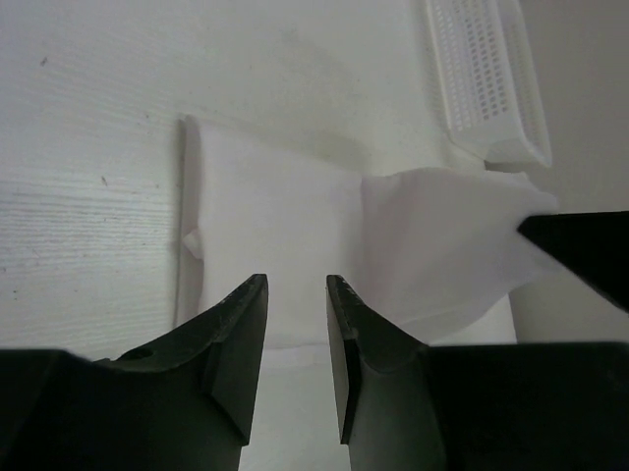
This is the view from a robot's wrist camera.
Which is the closer of the two, the spot at pixel (x=609, y=386) or the fabric at (x=275, y=216)? (Use 'not visible' if it's out of view.)
the spot at pixel (x=609, y=386)
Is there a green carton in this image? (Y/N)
N
